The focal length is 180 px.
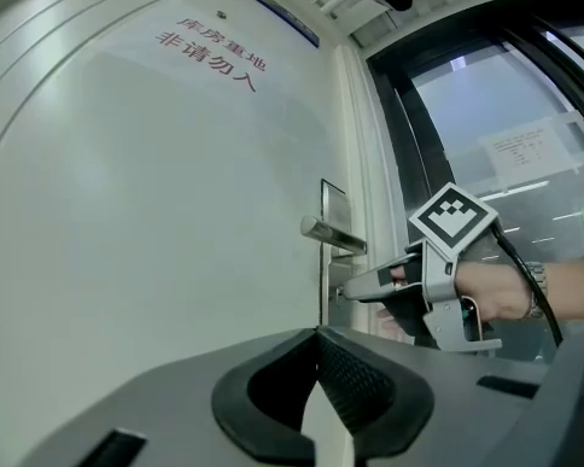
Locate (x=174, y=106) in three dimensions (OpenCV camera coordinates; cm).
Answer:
(-13.7, -14.4, 16.9)

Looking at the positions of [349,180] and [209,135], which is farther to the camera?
[349,180]

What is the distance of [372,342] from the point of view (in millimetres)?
78

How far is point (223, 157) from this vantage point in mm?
204

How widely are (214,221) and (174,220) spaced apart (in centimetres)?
3.9

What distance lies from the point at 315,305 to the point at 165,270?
0.630 feet

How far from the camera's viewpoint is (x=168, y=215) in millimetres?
155

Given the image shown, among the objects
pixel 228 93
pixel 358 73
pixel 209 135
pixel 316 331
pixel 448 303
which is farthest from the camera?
pixel 358 73

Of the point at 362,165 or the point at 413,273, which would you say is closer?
the point at 413,273

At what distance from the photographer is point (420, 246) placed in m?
0.155

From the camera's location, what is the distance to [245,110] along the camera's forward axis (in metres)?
0.235

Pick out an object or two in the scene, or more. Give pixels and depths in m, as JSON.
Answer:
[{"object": "handle", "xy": [334, 233], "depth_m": 0.198}]

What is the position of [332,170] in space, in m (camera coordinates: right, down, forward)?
(0.078, -0.125, 0.344)

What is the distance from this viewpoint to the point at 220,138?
0.204m

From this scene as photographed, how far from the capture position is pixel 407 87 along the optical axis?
72.5 centimetres

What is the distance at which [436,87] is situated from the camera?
60.9 centimetres

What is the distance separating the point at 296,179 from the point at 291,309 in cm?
18.9

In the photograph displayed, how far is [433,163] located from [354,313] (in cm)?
69.3
